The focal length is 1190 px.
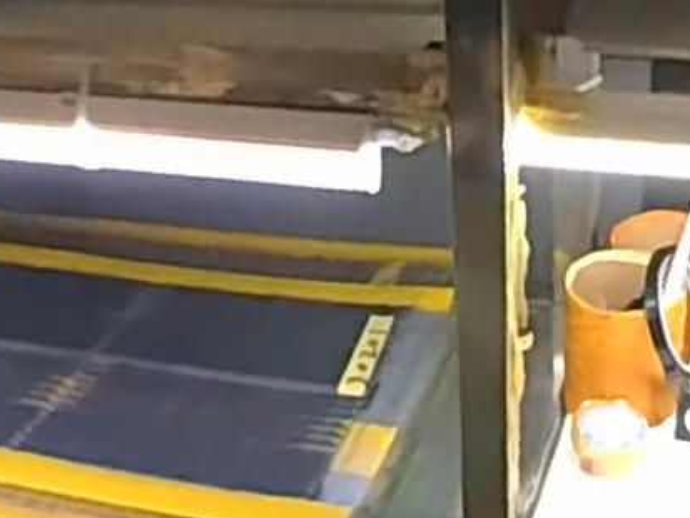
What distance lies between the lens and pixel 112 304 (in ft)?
3.445

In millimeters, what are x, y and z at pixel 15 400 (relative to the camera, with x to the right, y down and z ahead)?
(-262, 112, 937)

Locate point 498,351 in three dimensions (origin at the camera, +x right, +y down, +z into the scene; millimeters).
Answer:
(87, 53, 674)

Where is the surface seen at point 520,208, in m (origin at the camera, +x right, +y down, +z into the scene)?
(0.095, -0.027, 0.648)

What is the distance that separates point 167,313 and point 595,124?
491 millimetres

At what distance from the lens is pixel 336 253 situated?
1064mm

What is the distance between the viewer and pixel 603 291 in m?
0.895

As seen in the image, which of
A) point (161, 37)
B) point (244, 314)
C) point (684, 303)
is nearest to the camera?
point (161, 37)

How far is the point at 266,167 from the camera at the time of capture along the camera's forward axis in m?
0.641

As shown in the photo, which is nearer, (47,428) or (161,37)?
(161,37)

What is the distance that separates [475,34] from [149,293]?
0.556 metres

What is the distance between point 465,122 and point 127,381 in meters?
0.452

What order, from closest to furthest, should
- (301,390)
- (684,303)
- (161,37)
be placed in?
(161,37) < (684,303) < (301,390)

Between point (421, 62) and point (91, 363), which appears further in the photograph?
point (91, 363)

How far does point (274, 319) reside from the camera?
1.003m

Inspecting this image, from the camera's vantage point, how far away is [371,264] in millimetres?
1040

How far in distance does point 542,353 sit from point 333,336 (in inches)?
6.80

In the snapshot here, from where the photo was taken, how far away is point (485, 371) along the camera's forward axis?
0.680 meters

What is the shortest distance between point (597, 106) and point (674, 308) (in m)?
0.212

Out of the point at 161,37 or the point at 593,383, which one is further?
the point at 593,383

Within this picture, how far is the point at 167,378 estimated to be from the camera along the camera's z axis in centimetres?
94.0

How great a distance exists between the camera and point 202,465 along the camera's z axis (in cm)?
87.5

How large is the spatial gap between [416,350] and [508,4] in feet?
1.351
